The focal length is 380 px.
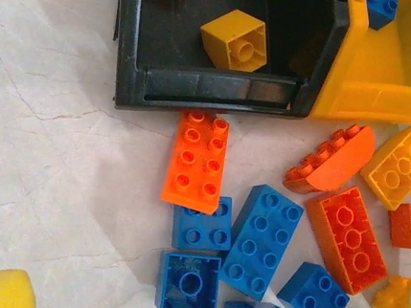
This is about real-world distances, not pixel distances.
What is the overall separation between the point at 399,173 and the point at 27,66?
0.256 m

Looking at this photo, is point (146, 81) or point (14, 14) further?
point (14, 14)

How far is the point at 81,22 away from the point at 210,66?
88 mm

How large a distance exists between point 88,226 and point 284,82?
5.62 inches

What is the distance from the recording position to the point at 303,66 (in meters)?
0.228

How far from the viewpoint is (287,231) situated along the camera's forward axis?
0.754ft

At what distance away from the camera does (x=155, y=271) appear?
0.746 feet

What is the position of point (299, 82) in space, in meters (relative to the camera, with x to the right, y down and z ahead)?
(0.056, -0.043, 0.223)

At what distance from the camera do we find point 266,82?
220 millimetres

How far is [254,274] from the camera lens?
0.736 feet

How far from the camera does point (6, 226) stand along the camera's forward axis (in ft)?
0.684

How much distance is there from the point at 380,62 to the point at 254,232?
180mm

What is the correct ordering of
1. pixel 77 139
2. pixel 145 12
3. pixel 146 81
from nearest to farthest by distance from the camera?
pixel 146 81
pixel 77 139
pixel 145 12

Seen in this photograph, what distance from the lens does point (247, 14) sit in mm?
244

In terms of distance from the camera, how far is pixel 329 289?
0.237 metres

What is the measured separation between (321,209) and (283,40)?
0.379ft

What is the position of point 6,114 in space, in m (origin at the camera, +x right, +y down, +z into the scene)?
(-0.114, -0.023, 0.217)

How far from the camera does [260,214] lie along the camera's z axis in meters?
0.231

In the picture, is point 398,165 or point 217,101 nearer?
point 217,101

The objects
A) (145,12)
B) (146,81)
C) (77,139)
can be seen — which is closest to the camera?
(146,81)

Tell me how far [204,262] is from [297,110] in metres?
0.108

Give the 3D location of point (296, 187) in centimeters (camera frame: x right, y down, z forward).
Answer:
(6.0, 2.2, 24.8)
